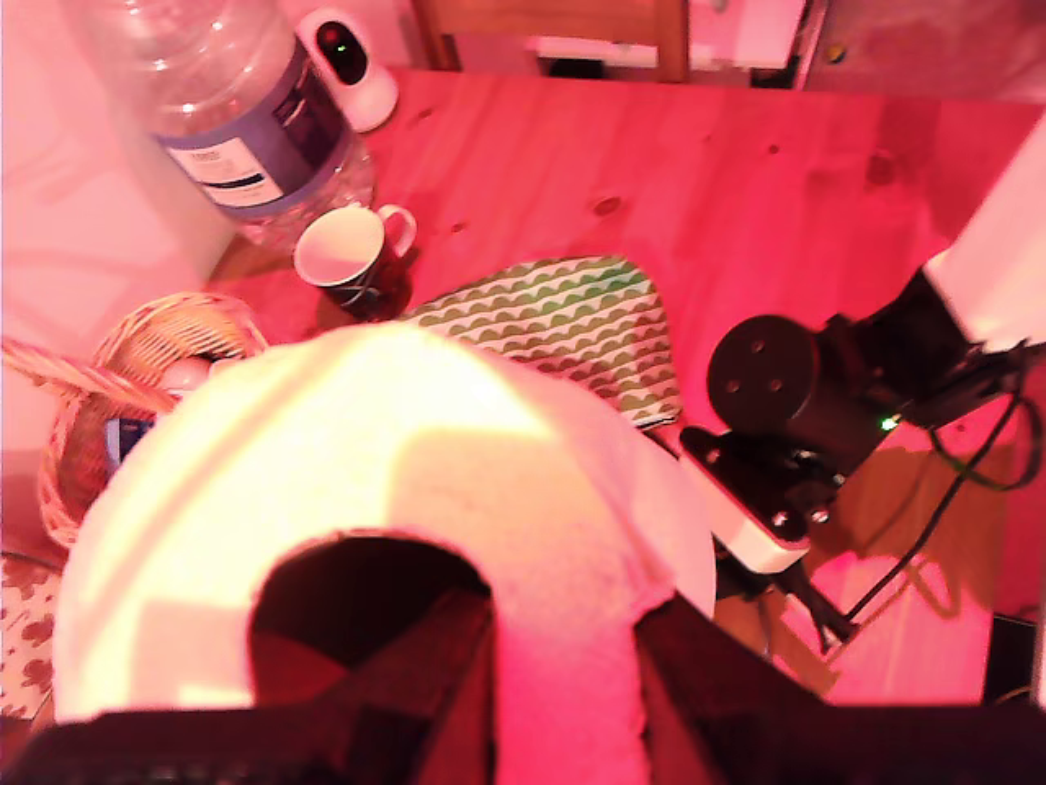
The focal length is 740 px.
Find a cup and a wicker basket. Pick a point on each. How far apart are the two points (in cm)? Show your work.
Cup: pixel (347, 254), depth: about 65.0 cm
Wicker basket: pixel (172, 327), depth: about 61.3 cm
Difference across the image: about 15.1 cm
Depth difference = 65.0 - 61.3 = 3.7 cm
Straight-line distance = sqrt(difference across the image^2 + depth difference^2) = sqrt(15.1^2 + 3.7^2) = 15.5 cm
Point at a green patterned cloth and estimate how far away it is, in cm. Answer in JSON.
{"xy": [582, 319], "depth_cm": 60.6}
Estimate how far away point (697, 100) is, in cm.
71.5
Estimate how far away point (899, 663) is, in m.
0.47
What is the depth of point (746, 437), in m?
0.38
